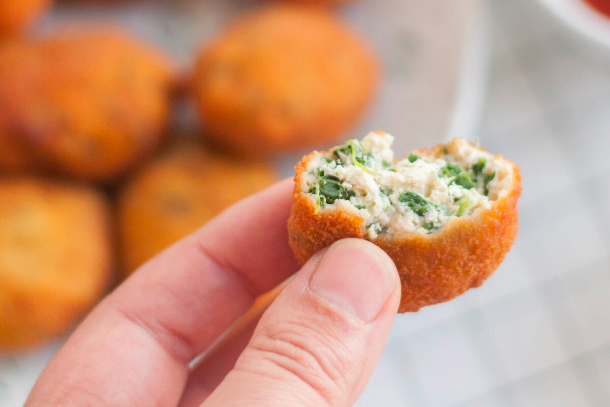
Whats the length of the nugget filling seen at (x=405, y=185)
1: 6.3 cm
2: 3.8 cm
2
Of the blurred nugget in background seen at (x=283, y=80) and the nugget filling seen at (x=405, y=185), which lies nearer to the camera?
1: the blurred nugget in background
2: the nugget filling
2
Estimate the blurred nugget in background seen at (x=283, y=80)'s real width, not how big it looks in the image.
1: 9.7 cm
2: 5.3 cm
2
